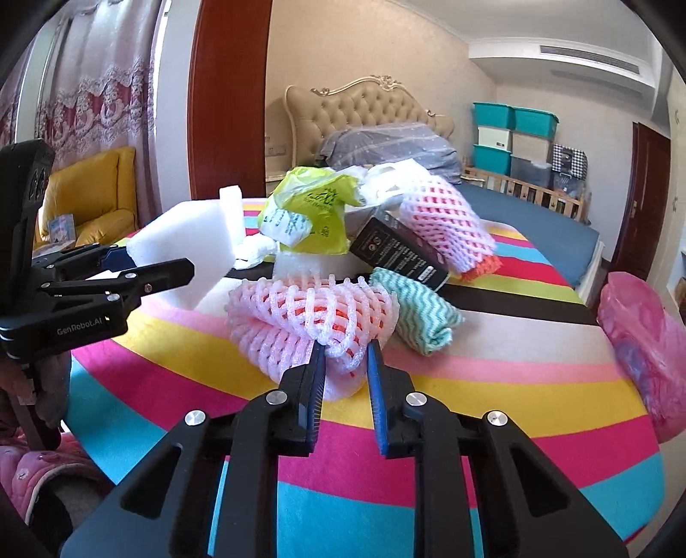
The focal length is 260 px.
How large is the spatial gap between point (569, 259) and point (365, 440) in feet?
3.438

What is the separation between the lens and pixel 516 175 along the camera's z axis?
2.626 meters

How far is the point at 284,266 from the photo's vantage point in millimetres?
212

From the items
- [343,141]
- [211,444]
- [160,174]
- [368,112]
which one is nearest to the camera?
[211,444]

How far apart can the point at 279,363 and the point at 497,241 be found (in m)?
0.412

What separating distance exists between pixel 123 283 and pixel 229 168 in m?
0.817

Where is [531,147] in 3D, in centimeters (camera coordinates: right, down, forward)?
(226.1, -166.1, 230.5)

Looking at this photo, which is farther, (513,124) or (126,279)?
(513,124)

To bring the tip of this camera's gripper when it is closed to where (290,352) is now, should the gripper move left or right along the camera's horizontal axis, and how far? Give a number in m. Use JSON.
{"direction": "left", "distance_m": 0.029}

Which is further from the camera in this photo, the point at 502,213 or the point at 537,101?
the point at 537,101

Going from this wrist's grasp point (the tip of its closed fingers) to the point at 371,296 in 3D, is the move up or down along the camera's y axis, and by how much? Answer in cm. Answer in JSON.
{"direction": "up", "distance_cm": 3.0}

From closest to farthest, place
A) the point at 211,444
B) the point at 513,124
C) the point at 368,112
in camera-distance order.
the point at 211,444 < the point at 368,112 < the point at 513,124

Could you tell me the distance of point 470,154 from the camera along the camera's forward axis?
122.50 inches

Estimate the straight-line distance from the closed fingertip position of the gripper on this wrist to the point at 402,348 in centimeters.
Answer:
7.2

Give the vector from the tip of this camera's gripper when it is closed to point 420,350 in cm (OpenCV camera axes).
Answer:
(4.9, 0.8, 4.0)

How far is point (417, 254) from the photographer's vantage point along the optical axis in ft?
0.711

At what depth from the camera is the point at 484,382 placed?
15.6 centimetres

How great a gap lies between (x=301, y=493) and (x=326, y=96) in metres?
2.407

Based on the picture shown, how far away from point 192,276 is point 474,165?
387.8cm

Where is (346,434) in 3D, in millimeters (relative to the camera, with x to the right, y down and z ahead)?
(0, 83, 129)

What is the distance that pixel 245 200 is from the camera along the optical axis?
594 millimetres

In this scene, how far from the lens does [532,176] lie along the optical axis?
7.968ft

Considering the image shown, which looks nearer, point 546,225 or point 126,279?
point 126,279

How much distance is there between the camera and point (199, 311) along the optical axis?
0.217m

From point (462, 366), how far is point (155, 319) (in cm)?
26.7

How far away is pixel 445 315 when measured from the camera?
6.64 inches

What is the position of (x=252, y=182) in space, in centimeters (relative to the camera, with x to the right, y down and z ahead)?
(-32.4, -35.4, 83.2)
